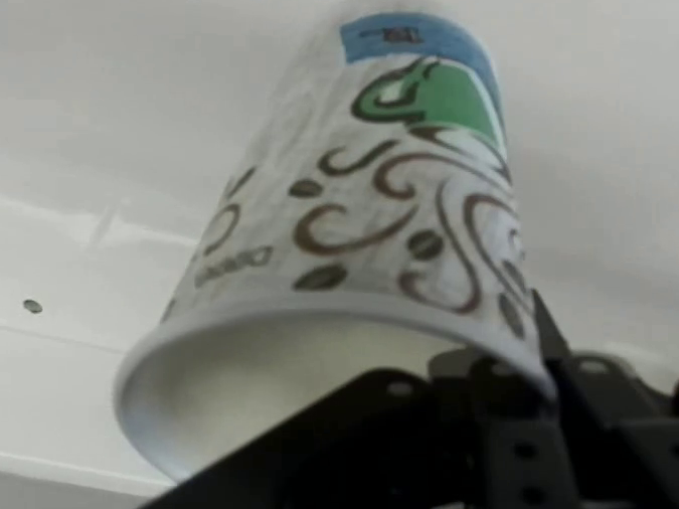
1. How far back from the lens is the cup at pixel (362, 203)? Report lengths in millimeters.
134 mm, roughly.
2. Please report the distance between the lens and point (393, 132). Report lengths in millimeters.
Roughly 151 mm.
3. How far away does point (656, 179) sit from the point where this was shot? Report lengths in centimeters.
Roughly 43.7 cm from the viewpoint.
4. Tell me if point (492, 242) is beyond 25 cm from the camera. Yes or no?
no
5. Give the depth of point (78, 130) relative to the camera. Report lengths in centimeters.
Maybe 44.2 cm.
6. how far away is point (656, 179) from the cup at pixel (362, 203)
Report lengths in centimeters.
35.8 cm or so.
